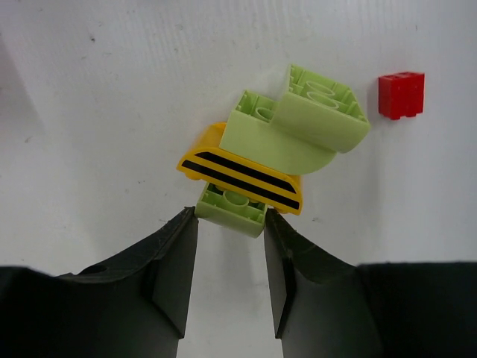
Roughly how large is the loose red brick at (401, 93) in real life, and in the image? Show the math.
True size ~ 2.2 cm
Opposite edges: (401, 72), (401, 117)
Size in the image = 117 - 72 = 45 px
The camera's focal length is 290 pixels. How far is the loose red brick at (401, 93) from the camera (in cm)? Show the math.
Depth = focal length * true size / size in the image = 290 * 2.2 / 45 = 14.2 cm
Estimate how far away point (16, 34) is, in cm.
14.9
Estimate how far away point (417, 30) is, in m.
0.145
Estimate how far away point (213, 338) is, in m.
0.234
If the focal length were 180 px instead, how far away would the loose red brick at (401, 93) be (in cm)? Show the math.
Depth = focal length * true size / size in the image = 180 * 2.2 / 45 = 8.8 cm
